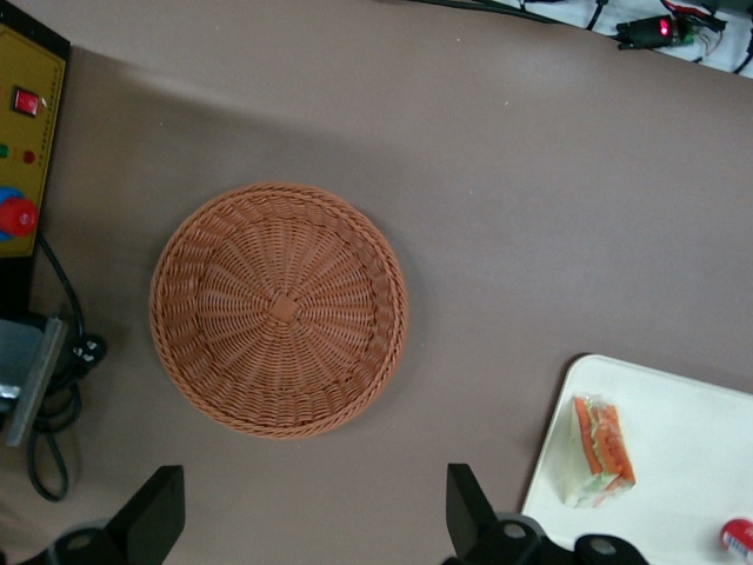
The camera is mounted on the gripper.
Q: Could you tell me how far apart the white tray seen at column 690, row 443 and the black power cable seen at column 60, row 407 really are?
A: approximately 0.807 m
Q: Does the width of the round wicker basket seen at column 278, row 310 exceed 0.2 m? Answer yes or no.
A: yes
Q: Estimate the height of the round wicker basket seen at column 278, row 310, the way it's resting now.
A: approximately 0.057 m
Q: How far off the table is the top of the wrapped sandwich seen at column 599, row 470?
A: approximately 0.101 m
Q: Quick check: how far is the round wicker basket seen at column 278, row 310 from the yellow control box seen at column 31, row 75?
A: approximately 0.353 m
